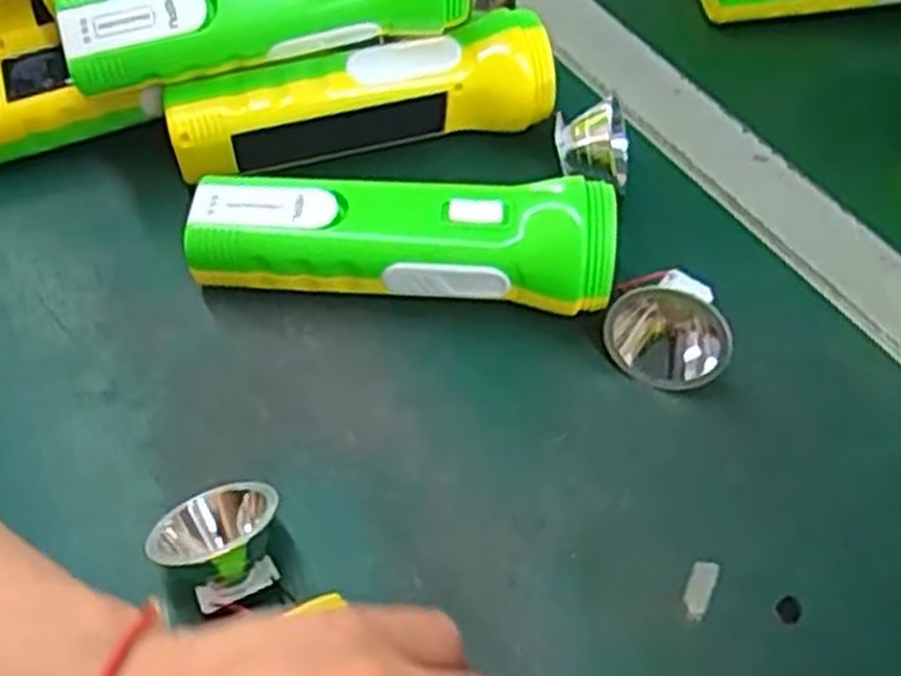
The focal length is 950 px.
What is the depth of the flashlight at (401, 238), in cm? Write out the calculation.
Opposite edges: (183, 243), (619, 243)
Real span ≈ 17.4 cm
Span in the image = 619 - 183 = 436 px
Depth = focal length · real span / span in the image = 950 · 17.4 / 436 = 37.9 cm
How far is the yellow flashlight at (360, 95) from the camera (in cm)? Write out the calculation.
Opposite edges: (165, 127), (554, 62)
Real span ≈ 17.3 cm
Span in the image = √((554 - 165)² + (127 - 62)²) = 394 px
Depth = focal length · real span / span in the image = 950 · 17.3 / 394 = 41.7 cm
